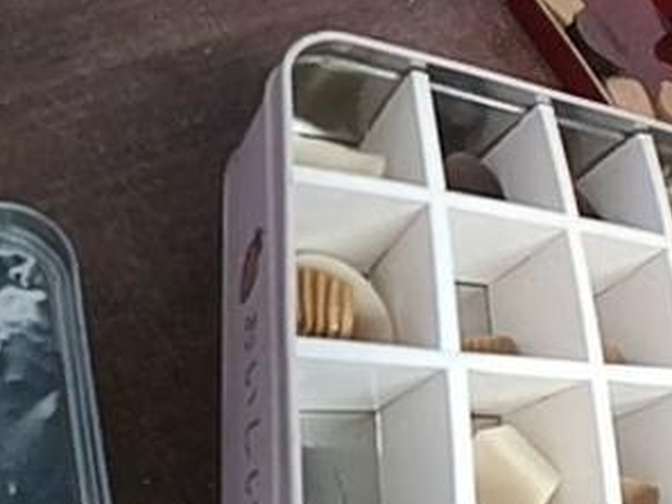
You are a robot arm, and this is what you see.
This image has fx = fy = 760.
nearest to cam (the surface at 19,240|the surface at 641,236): surface at 19,240
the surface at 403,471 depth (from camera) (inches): 7.8
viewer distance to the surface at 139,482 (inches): 7.5
